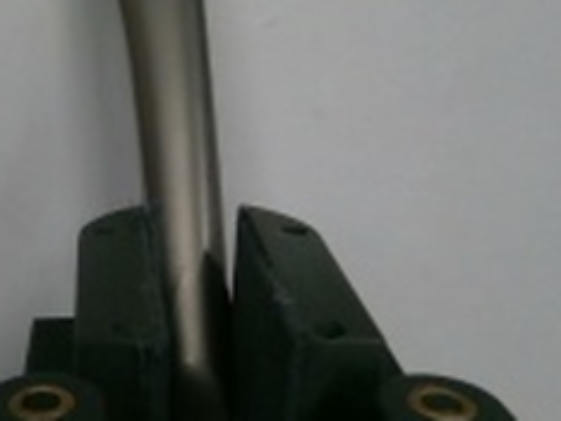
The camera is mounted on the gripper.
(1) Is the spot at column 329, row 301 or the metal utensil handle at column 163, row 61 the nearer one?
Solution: spot at column 329, row 301
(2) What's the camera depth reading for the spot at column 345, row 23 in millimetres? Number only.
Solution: 164
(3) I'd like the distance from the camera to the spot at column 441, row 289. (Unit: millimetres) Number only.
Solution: 142
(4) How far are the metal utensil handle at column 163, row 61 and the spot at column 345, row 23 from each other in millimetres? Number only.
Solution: 60
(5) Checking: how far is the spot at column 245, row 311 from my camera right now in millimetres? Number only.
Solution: 93
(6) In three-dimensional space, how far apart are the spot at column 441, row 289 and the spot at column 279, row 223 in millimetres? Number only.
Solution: 52
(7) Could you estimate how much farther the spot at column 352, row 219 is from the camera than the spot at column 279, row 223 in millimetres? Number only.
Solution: 46
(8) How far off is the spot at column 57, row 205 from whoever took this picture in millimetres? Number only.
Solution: 135
